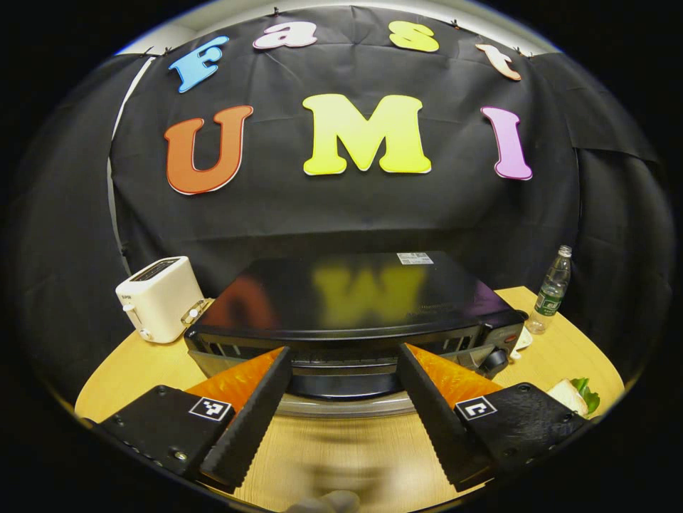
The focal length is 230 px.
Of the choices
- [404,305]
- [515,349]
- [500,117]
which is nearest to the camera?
[404,305]

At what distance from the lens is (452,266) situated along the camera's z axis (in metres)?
0.259

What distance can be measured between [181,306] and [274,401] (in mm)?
444

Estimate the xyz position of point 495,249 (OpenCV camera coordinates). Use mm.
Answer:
(447, -27, 552)

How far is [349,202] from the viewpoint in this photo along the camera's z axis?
1.689ft

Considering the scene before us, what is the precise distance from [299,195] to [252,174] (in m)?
0.139

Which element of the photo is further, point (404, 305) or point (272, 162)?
point (272, 162)

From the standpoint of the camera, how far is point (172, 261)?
431 mm

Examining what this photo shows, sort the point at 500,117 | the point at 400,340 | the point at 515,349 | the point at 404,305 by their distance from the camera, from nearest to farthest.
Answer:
1. the point at 400,340
2. the point at 404,305
3. the point at 515,349
4. the point at 500,117

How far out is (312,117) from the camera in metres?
0.467

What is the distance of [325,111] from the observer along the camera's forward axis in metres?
0.464

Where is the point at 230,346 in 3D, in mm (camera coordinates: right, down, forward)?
(-96, 87, 164)

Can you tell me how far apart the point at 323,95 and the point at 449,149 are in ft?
1.211

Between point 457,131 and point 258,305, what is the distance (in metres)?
0.646

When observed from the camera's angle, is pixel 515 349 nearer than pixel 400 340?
No

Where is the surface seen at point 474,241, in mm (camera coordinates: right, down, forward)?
(361, -47, 543)

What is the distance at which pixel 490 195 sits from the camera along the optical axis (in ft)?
1.653

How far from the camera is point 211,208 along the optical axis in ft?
1.665

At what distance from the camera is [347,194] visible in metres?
0.511

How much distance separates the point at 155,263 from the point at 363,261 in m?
0.492

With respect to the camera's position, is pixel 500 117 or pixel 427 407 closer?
pixel 427 407

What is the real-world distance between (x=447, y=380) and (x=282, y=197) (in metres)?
0.516

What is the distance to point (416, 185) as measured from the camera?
50.5 centimetres
